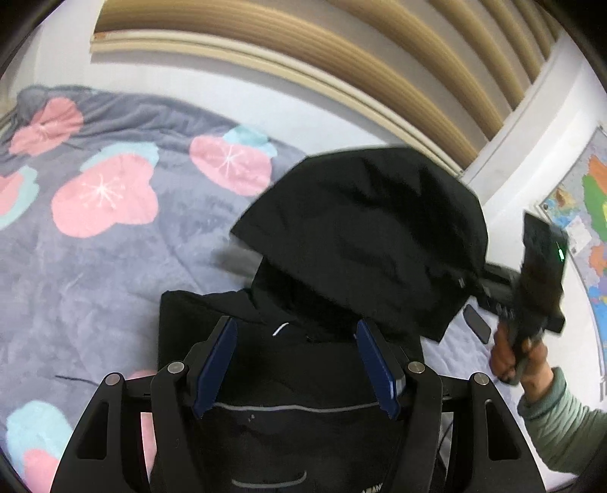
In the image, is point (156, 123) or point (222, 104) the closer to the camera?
point (156, 123)

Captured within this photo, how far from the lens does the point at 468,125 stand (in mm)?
619

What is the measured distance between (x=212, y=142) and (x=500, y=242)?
3.866 ft

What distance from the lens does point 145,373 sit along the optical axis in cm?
22.4

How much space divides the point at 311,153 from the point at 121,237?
612mm

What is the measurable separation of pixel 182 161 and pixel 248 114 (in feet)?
0.863

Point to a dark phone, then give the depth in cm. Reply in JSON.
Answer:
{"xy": [477, 322], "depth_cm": 64.4}

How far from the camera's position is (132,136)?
42.2cm

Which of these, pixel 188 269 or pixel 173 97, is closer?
pixel 188 269

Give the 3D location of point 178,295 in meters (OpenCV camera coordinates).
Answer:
(-0.161, 0.049, 0.280)

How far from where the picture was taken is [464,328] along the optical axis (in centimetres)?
60.5

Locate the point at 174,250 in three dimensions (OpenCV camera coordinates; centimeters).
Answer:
(-20.6, -1.3, 34.8)

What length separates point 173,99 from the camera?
1.571 feet

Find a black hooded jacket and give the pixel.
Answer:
[288,379]

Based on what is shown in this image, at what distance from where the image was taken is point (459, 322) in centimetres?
61.6

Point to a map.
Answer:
[592,212]

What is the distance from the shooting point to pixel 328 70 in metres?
0.483

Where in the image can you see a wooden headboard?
(304, 49)

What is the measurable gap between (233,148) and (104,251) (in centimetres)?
39.9

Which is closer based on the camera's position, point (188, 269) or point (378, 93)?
point (188, 269)

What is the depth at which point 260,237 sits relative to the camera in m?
0.240
